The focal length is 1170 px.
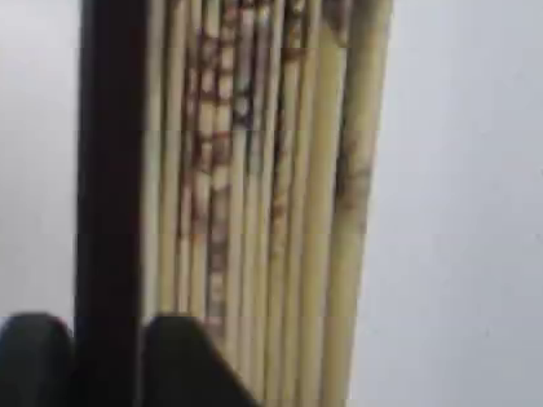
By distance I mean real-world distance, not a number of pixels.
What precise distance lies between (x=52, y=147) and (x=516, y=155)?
0.271 m

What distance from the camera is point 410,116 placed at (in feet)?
0.943

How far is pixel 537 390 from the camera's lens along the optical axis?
0.818 feet

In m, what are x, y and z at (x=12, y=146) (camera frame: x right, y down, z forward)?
(-0.120, -0.026, 0.534)

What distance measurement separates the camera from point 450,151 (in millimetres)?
274

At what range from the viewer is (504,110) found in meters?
0.259

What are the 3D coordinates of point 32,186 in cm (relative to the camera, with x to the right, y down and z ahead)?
(-10.4, -0.7, 50.4)

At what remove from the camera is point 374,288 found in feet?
0.970

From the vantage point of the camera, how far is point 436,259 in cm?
27.7

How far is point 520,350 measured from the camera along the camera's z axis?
25.3 cm

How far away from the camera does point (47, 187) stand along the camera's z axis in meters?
0.488

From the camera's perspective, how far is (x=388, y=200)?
29.3 centimetres

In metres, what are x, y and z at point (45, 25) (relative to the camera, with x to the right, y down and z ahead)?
(-0.100, -0.079, 0.508)
